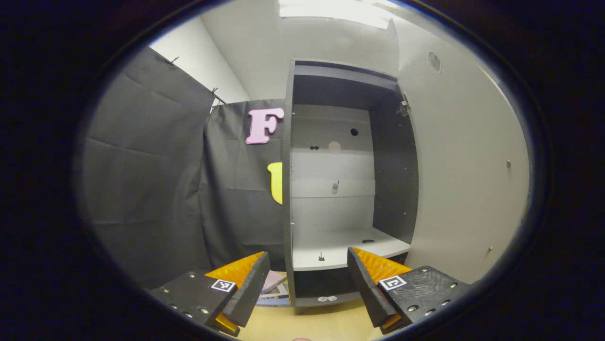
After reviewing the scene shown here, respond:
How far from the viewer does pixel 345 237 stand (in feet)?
1.700

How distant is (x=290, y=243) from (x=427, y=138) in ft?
1.534

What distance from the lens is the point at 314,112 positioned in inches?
24.91

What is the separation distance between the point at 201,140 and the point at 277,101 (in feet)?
2.226

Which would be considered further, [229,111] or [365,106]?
[229,111]

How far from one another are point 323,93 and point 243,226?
0.941m

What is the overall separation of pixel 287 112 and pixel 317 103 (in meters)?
0.358

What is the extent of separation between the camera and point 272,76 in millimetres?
1928

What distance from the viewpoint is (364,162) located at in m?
0.632

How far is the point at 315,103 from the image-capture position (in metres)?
0.609

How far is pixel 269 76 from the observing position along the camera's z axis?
1938 mm

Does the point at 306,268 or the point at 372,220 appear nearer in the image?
the point at 306,268

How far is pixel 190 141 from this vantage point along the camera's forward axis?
0.821 m

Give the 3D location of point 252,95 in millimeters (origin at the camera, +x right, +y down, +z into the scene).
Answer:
(-974, -1658, 2460)

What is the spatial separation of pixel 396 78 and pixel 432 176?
1.332 ft

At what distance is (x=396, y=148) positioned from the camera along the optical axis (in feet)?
1.543

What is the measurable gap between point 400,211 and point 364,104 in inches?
20.47

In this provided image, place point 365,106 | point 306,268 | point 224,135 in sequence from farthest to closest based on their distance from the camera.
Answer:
1. point 224,135
2. point 365,106
3. point 306,268

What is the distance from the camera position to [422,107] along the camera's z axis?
29.6 centimetres

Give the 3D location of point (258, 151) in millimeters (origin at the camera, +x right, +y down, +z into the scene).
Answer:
(-293, -147, 960)

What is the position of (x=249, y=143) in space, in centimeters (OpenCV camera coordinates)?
(-36.0, -21.3, 97.0)

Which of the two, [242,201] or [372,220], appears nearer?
[372,220]

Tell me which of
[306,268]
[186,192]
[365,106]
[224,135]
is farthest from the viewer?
[224,135]
